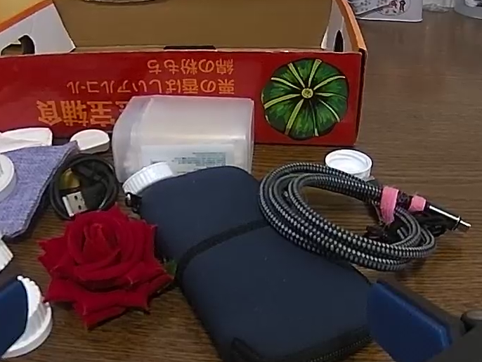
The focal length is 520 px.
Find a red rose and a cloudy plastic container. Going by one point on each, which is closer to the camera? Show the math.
Red rose: pixel (102, 264), depth: about 22.2 cm
Cloudy plastic container: pixel (184, 131), depth: about 31.0 cm
Compare the depths: 22.2 < 31.0
Closer: red rose
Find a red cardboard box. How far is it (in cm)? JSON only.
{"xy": [63, 67], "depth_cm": 36.1}
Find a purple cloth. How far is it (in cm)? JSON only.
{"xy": [36, 166], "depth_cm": 32.0}
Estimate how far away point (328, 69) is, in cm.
33.2
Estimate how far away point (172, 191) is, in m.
0.27
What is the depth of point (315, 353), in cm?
18.2
